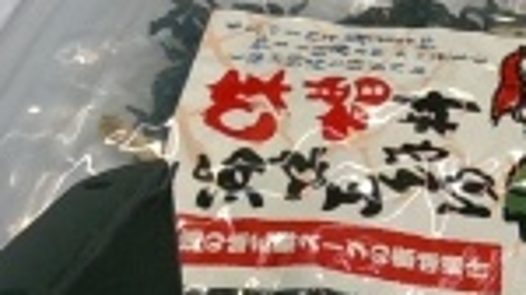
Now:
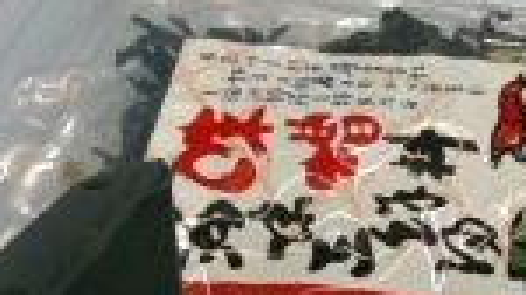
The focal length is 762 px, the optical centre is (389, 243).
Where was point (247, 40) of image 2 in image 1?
[269, 13]
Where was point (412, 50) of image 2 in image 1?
[421, 24]
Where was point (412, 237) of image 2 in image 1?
[416, 183]
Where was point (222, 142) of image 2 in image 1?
[246, 99]
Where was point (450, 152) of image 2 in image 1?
[453, 112]
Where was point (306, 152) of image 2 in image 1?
[322, 109]
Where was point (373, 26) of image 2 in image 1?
[385, 3]
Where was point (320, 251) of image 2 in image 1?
[333, 193]
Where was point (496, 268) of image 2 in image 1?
[492, 212]
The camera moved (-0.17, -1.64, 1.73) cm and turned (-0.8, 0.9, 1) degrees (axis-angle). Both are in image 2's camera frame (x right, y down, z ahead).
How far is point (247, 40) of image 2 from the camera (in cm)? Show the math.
Same point in image 1: (269, 13)
Lens distortion: small
Without the rotation = (269, 13) rotated by (0.8, -0.9, -1) degrees = (252, 3)
Shift in y = 3 − 40 = -37 px
Pixels from centre = 3 − 243 = -240 px
Depth = (focal length × move down − pixels from centre × move ahead) ÷ shift = (762 × (-1.64) − (-240) × 1.73) ÷ (-37) = (-1249.68 − (-415.2)) ÷ (-37) = -834.48 ÷ (-37) = 22.6 cm
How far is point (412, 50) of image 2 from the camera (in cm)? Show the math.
Same point in image 1: (421, 24)
Lens distortion: small
Without the rotation = (421, 24) rotated by (0.8, -0.9, -1) degrees = (405, 12)
Shift in y = 12 − 50 = -38 px
Pixels from centre = 12 − 243 = -231 px
Depth = (focal length × move down − pixels from centre × move ahead) ÷ shift = (762 × (-1.64) − (-231) × 1.73) ÷ (-38) = (-1249.68 − (-399.63)) ÷ (-38) = -850.05 ÷ (-38) = 22.4 cm
